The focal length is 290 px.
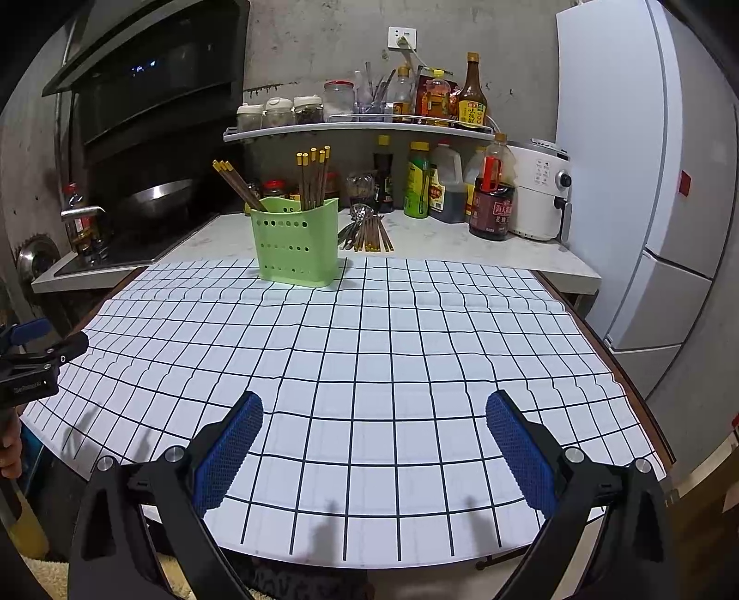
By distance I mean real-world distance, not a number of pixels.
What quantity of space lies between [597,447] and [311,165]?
46.9 cm

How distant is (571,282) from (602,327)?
0.18m

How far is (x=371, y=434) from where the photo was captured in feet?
0.81

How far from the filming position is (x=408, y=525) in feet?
0.57

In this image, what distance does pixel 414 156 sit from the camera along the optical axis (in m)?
0.75

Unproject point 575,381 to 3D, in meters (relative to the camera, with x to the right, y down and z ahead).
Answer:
(0.258, 0.085, 0.290)

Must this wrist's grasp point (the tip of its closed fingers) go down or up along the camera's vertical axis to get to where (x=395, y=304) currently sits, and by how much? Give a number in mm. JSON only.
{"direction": "up", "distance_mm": 53}

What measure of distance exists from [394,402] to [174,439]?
23.2 centimetres

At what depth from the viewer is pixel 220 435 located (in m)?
0.08

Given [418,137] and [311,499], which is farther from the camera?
[418,137]

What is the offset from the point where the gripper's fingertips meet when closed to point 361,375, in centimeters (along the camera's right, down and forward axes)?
(-1.3, 2.9, 17.6)

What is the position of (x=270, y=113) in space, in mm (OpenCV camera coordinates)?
(-297, -589, 638)

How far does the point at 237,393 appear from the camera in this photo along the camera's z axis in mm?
275

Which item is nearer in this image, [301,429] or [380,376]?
[301,429]

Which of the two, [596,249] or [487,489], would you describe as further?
[596,249]

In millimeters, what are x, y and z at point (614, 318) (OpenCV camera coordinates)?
(634, 7, 548)

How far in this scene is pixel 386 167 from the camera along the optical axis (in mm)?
790

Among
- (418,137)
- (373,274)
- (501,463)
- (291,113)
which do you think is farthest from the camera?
(418,137)

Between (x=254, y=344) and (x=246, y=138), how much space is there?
27.78 inches

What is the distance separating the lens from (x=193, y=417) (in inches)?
9.46

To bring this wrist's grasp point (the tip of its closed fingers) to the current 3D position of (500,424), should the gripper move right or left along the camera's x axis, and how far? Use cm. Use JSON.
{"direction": "right", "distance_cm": 4.8}

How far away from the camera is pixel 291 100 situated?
0.64 metres

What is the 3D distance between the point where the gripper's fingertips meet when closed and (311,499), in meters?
0.14

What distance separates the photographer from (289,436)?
0.783ft

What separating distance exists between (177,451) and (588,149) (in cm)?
100.3

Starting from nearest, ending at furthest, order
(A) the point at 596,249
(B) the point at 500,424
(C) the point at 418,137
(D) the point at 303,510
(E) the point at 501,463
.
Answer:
(B) the point at 500,424 → (D) the point at 303,510 → (E) the point at 501,463 → (A) the point at 596,249 → (C) the point at 418,137

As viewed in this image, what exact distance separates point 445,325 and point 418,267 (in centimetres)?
18.3
